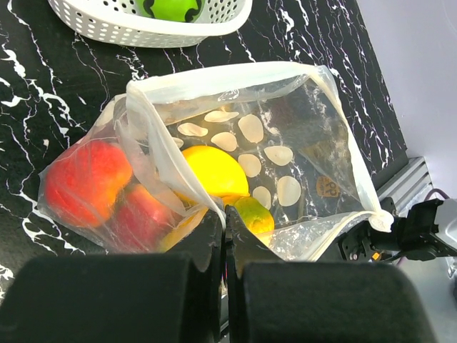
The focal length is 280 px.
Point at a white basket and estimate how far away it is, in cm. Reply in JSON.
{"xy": [111, 21], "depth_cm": 24.7}
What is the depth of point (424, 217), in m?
0.441
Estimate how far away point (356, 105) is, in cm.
58.5
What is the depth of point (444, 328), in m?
0.658
